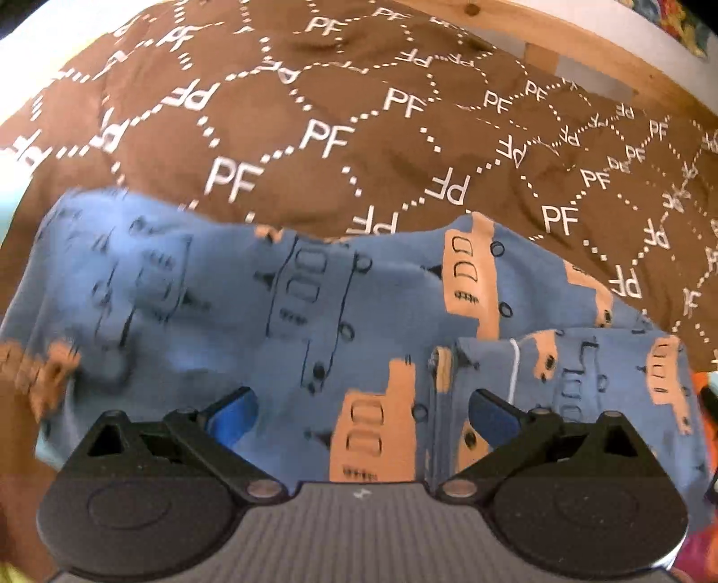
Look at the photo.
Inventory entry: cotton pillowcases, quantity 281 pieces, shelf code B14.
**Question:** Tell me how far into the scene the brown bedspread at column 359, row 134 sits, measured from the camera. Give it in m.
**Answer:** Around 0.21 m.

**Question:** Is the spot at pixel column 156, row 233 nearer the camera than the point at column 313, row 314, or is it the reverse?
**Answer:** Going with the spot at pixel column 156, row 233.

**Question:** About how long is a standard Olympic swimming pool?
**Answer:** A standard Olympic swimming pool is 50 metres long.

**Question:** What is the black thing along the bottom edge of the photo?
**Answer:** It is a gripper with two black fingers.

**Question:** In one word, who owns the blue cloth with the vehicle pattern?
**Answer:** Unknown

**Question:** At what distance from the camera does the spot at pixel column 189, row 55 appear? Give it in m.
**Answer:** Roughly 0.17 m.

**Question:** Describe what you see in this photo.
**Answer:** A blue piece of fabric with orange and blue vehicle drawings lies partly folded on a brown cloth printed with white letters and dotted lines. A black gripper reaches in from the bottom, and a wooden edge is visible at the top right.

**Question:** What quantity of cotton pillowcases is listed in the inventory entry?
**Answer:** 281 pieces

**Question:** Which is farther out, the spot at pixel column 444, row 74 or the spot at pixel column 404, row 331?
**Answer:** That's the spot at pixel column 444, row 74.

